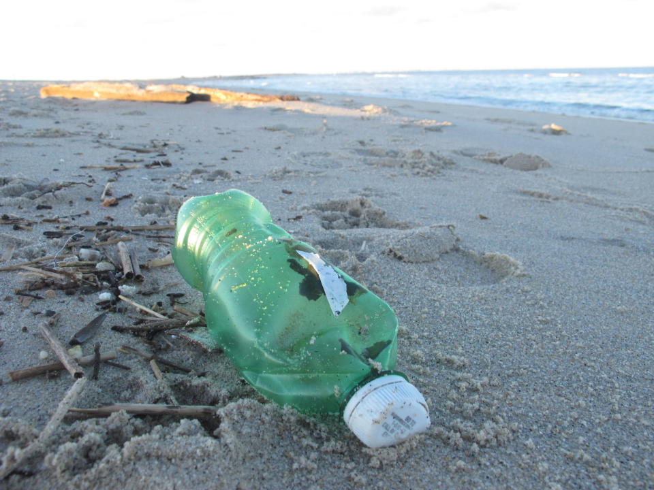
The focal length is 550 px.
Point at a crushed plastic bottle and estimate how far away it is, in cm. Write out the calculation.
Position in the image: (295, 320)
Opposite edges: (182, 205), (411, 434)
Span in pixels = sqrt((411 - 182)**2 + (434 - 205)**2) = 324 px
Actual span ~ 14.0 cm
Depth = focal length * actual span / span in pixels = 550 * 14.0 / 324 = 23.8 cm
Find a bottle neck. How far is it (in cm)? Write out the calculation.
Position in the image: (365, 382)
Opposite edges: (340, 400), (398, 371)
Span in pixels = sqrt((398 - 340)**2 + (400 - 371)**2) = 65 px
Actual span ~ 2.5 cm
Depth = focal length * actual span / span in pixels = 550 * 2.5 / 65 = 21.2 cm
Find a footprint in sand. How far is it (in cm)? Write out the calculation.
Position in the image: (404, 246)
Opposite edges: (310, 211), (522, 274)
Span in pixels = sqrt((522 - 310)**2 + (274 - 211)**2) = 221 px
Actual span ~ 16.8 cm
Depth = focal length * actual span / span in pixels = 550 * 16.8 / 221 = 41.8 cm
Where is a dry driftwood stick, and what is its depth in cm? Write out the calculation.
Position in the image: (150, 410)
Opposite edges: (69, 410), (216, 409)
Span in pixels = sqrt((216 - 69)**2 + (410 - 409)**2) = 147 px
Actual span ~ 6.1 cm
Depth = focal length * actual span / span in pixels = 550 * 6.1 / 147 = 22.8 cm
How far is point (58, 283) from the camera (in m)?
0.32
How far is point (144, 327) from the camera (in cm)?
28.3
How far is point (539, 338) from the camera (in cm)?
30.0
